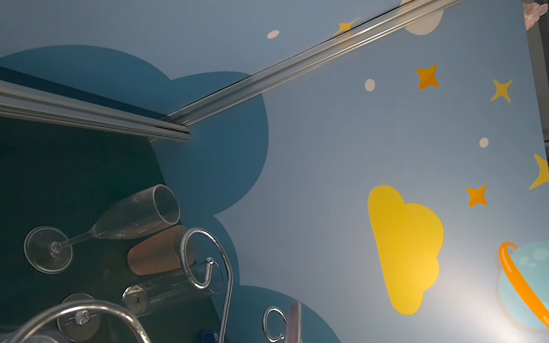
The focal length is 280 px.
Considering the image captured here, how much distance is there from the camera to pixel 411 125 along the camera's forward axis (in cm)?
71.9

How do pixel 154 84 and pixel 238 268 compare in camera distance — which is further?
pixel 238 268

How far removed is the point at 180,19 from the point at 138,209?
0.261 m

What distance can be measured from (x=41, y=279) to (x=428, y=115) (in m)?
0.832

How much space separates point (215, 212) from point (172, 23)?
0.488m

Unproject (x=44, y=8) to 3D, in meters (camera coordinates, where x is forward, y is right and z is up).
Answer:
(0.347, -0.247, 0.159)

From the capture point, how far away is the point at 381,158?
28.89 inches

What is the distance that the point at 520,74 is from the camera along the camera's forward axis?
67.4 cm

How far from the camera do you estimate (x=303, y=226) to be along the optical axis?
777 millimetres

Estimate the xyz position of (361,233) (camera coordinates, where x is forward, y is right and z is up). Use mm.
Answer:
(749, 245, -165)

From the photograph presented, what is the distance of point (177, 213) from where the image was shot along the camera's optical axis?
0.395 metres

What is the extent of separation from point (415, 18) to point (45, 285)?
34.29 inches

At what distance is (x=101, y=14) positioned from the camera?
386 millimetres

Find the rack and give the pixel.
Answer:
[131, 320]

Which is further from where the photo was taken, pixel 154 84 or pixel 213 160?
pixel 213 160

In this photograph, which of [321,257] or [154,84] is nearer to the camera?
[154,84]

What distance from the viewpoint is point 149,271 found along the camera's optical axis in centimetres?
54.6

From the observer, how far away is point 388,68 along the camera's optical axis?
0.725 metres
